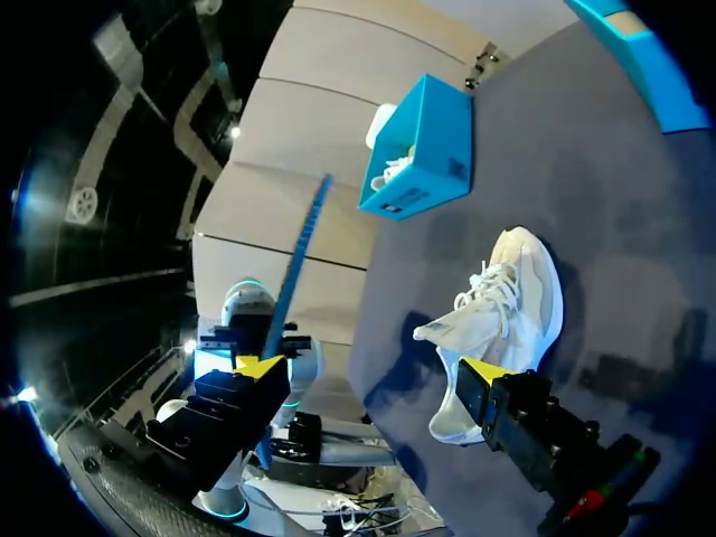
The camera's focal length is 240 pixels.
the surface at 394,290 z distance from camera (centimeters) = 69.7
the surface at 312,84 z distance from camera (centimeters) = 145.2
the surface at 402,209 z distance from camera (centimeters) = 64.9
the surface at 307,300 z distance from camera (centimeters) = 174.1
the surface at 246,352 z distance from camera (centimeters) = 23.5
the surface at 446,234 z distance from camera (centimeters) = 49.9
